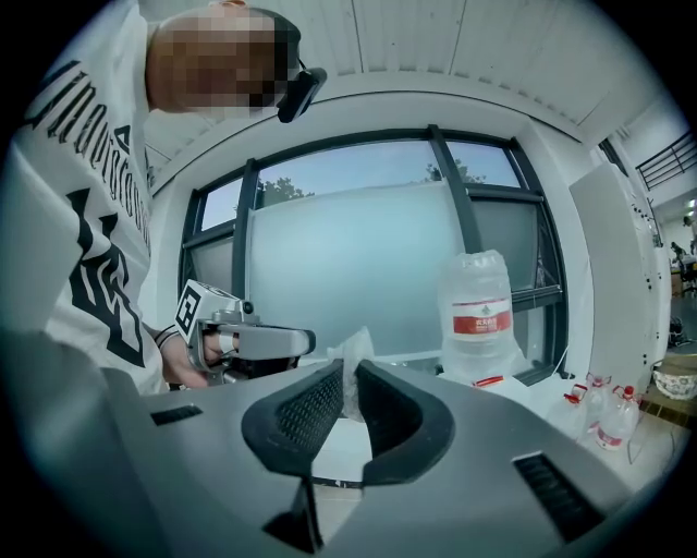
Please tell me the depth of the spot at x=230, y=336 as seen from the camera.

Along the camera's viewing axis, the spot at x=230, y=336 is 15.1 centimetres out.

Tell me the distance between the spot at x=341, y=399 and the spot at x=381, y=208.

In the real scene, the spot at x=341, y=399 and the spot at x=381, y=208 are separated by 119.6 centimetres, point to point.

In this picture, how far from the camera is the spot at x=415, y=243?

Relative to the camera, the spot at x=415, y=243 sits at a depth of 105.9 centimetres.

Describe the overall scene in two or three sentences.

A fisheye view shows a gripper with black jaws in front of a large window with frosted panes. On the left, a person in a white top with black lettering holds a grey device with a black-and-white marker on it. Clear plastic bottles with red and white labels are on the right.

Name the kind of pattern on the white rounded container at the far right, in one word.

Floral

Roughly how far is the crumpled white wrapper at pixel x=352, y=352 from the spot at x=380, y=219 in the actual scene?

The actual distance between the crumpled white wrapper at pixel x=352, y=352 and the spot at x=380, y=219 is close to 112.5 centimetres.

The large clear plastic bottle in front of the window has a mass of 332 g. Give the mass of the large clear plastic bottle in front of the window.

The large clear plastic bottle has a mass of 332 g.

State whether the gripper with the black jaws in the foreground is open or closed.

The gripper is partly open, with a gap between its jaws.

